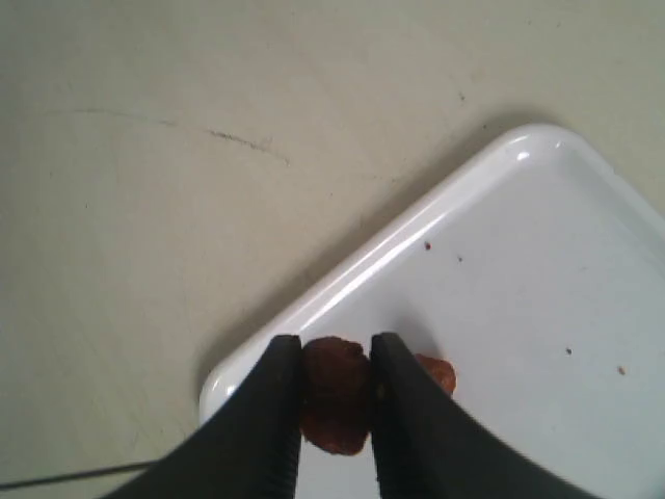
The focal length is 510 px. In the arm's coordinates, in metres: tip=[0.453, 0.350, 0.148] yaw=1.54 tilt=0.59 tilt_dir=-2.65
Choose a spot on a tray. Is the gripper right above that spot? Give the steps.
Tray: at (520, 313)
Where the gripper would land: (336, 373)
Offset right in the image ≈ 0.050 m
Offset up in the image ≈ 0.014 m
Image right, in the arm's axes = (cos(yaw), sin(yaw)) = (cos(1.54), sin(1.54)) = (0.031, 1.000)
Image up, in the arm's axes = (-sin(yaw), cos(yaw)) = (-1.000, 0.031)
Move = offset right * image right + offset up * image up = 0.050 * (0.031, 1.000) + 0.014 * (-1.000, 0.031) = (-0.012, 0.050) m
New position = tip + move = (0.453, 0.350) + (-0.012, 0.050) = (0.441, 0.400) m
Distance to move = sqrt((-0.012)^2 + 0.050^2) = 0.051 m
Lined up (within 0.02 m)? 0.051 >= 0.02, so no
